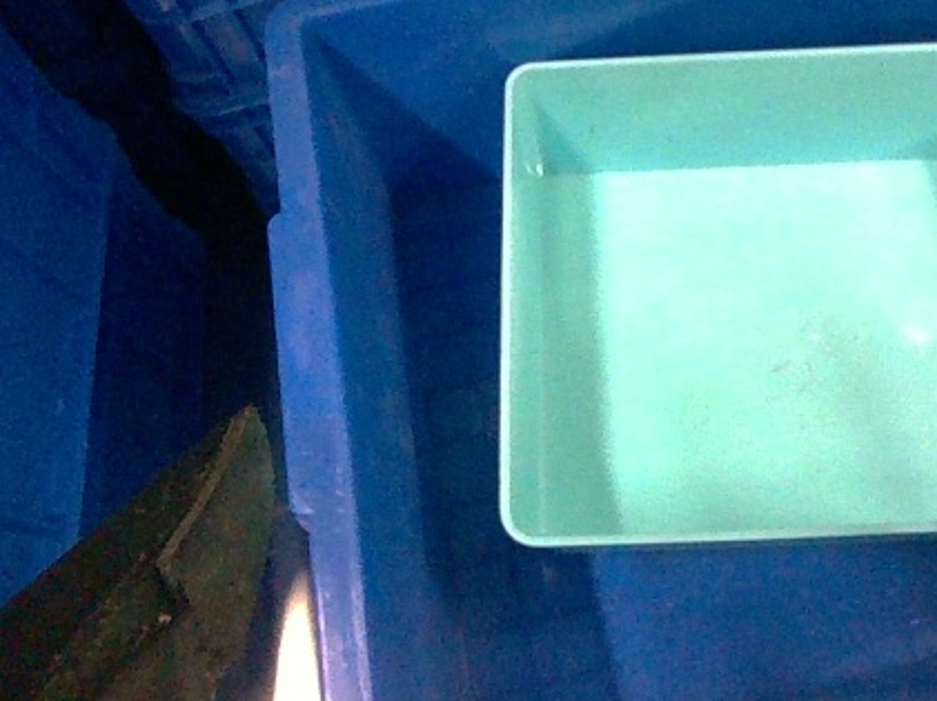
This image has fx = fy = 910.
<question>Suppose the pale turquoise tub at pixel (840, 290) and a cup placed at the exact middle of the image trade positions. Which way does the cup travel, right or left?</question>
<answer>right</answer>
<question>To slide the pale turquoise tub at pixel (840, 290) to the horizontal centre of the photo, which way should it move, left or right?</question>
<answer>left</answer>
